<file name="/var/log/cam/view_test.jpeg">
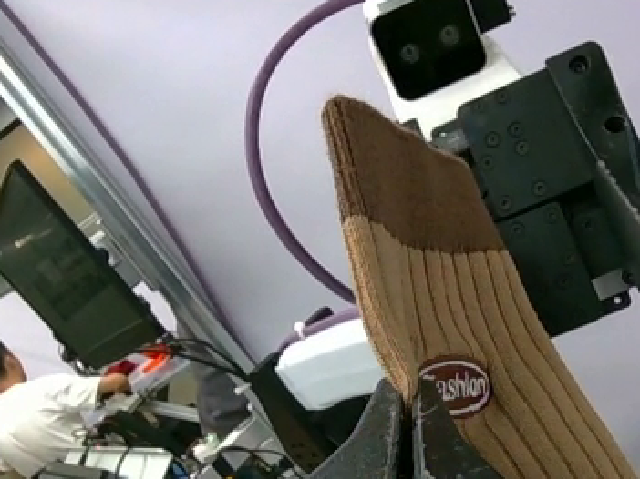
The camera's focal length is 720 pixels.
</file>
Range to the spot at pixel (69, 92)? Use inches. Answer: 32.7
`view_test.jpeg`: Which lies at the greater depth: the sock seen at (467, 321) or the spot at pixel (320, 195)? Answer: spot at pixel (320, 195)
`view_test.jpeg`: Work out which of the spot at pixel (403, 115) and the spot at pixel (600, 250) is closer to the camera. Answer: spot at pixel (600, 250)
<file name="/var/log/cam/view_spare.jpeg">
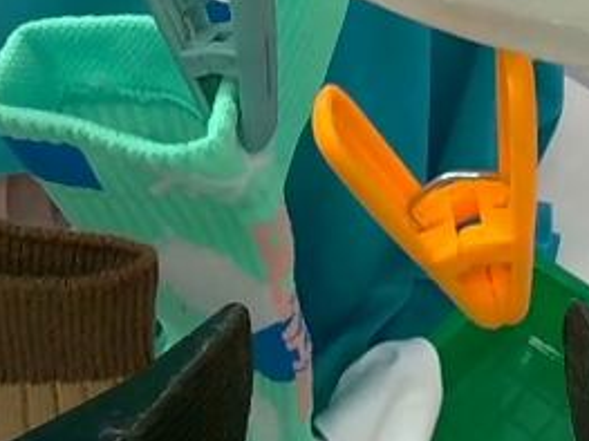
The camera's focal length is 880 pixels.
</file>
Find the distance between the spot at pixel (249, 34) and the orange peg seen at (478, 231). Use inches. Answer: 2.9
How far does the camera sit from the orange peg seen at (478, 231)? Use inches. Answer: 5.6
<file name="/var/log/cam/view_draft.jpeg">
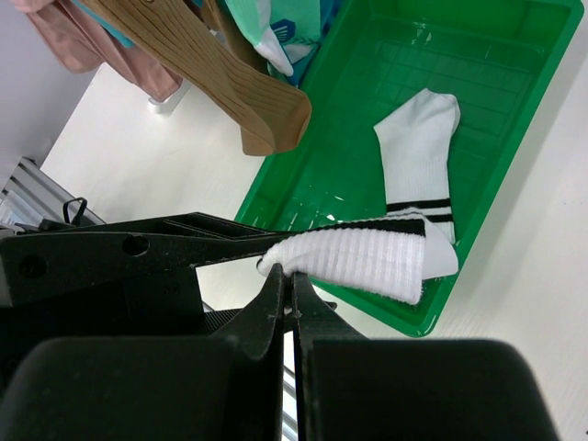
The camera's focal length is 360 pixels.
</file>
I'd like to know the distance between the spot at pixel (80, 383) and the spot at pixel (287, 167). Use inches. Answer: 17.1
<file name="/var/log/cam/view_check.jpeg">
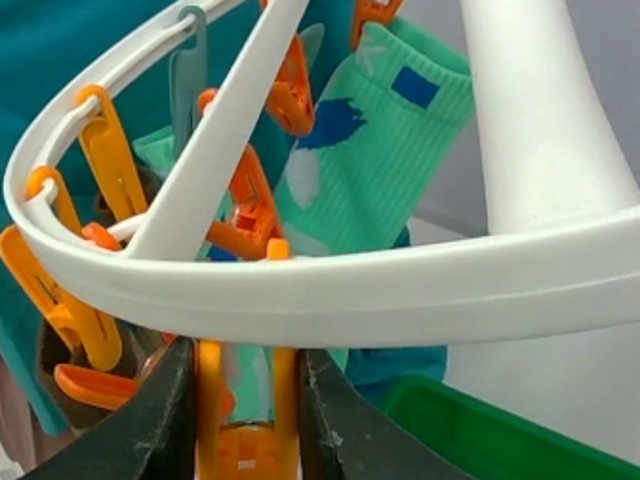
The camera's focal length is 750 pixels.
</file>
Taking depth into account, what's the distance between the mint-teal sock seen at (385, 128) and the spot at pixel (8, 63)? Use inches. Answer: 8.0
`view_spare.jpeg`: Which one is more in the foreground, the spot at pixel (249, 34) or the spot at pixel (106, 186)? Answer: spot at pixel (249, 34)
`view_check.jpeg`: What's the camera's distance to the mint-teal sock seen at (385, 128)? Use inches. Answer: 16.8
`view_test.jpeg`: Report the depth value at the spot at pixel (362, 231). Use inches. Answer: 5.8
